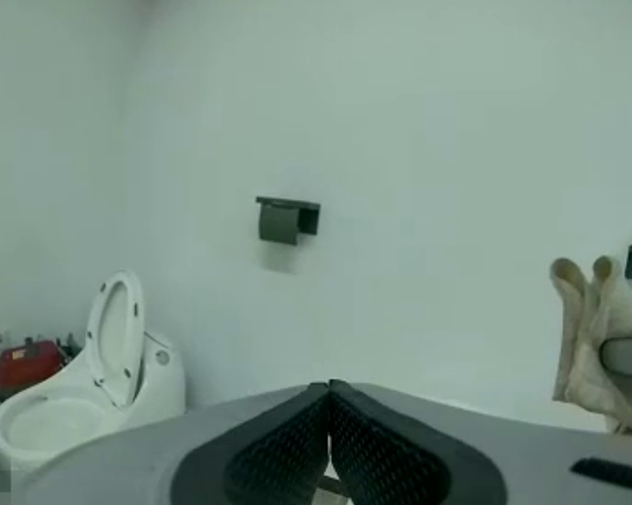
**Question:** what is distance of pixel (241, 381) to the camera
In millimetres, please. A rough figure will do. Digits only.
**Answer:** 1011

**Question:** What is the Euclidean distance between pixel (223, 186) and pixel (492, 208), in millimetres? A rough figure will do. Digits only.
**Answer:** 895

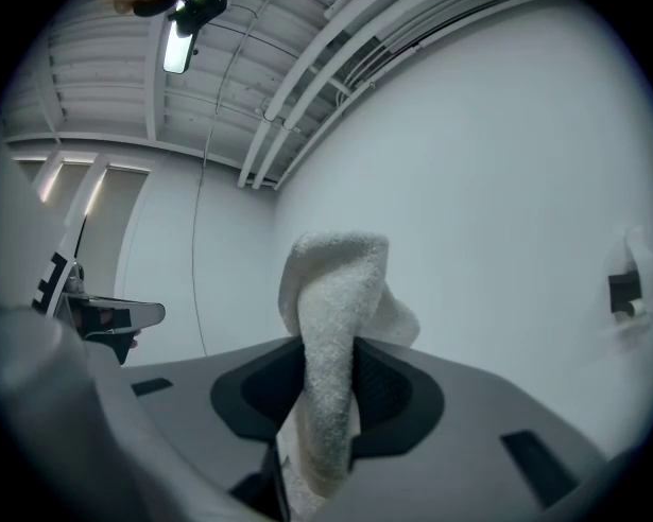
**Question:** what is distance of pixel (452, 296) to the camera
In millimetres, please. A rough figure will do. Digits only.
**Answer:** 425

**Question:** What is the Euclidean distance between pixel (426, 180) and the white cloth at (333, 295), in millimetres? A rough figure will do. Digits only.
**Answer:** 664

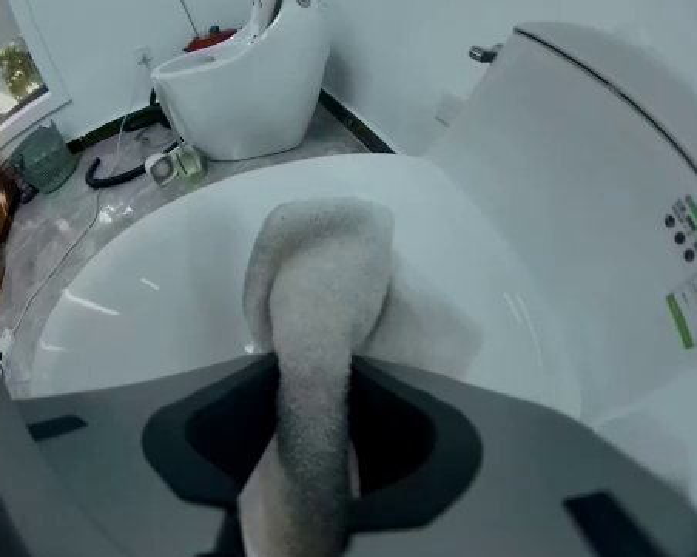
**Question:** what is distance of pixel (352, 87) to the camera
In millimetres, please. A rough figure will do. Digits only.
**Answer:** 824

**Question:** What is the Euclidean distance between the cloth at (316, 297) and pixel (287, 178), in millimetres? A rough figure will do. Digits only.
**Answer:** 150

